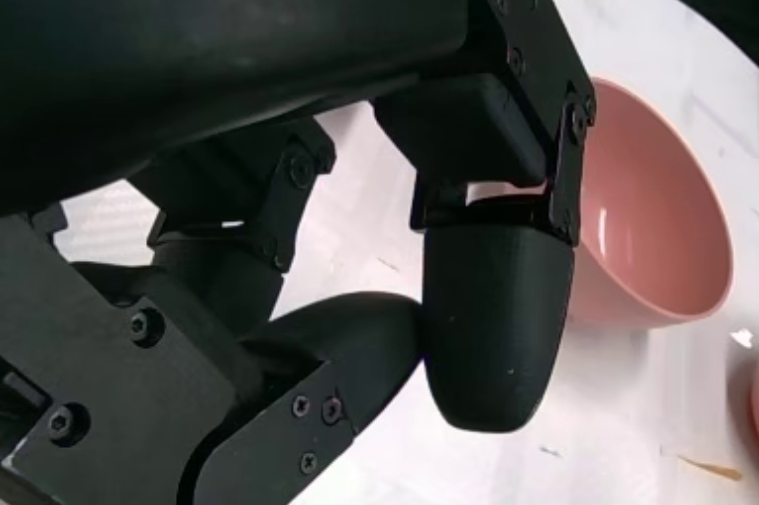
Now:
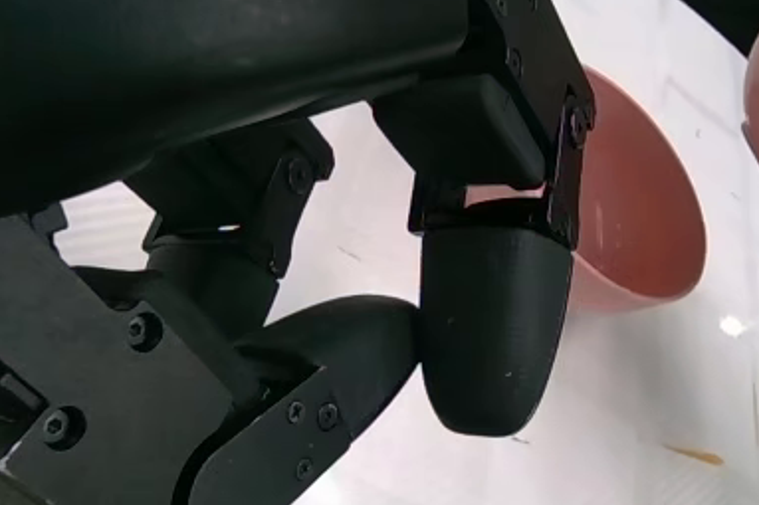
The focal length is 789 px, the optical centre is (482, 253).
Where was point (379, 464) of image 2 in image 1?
[415, 470]
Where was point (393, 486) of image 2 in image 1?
[428, 492]
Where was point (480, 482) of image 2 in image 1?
[510, 490]
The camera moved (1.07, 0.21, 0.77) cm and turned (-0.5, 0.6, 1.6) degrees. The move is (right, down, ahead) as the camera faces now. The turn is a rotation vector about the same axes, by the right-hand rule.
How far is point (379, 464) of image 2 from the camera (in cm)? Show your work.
Same point in image 1: (415, 470)
Lens distortion: small
Corrected for the turn = (415, 470) rotated by (0.5, -0.6, -1.6) degrees = (413, 465)
Shift in x = 413 - 379 = 34 px
Pixels from centre = 413 - 482 = -69 px
Depth = (focal length * move right - pixels from centre * move ahead) / shift = (789 * 1.07 - (-69) * 0.77) / 34 = (844.23 - (-53.13)) / 34 = 897.36 / 34 = 26.4 cm
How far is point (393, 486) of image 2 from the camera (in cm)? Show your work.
Same point in image 1: (428, 492)
Lens distortion: small
Corrected for the turn = (428, 492) rotated by (0.5, -0.6, -1.6) degrees = (426, 486)
Shift in x = 426 - 393 = 33 px
Pixels from centre = 426 - 482 = -56 px
Depth = (focal length * move right - pixels from centre * move ahead) / shift = (789 * 1.07 - (-56) * 0.77) / 33 = (844.23 - (-43.12)) / 33 = 887.35 / 33 = 26.9 cm
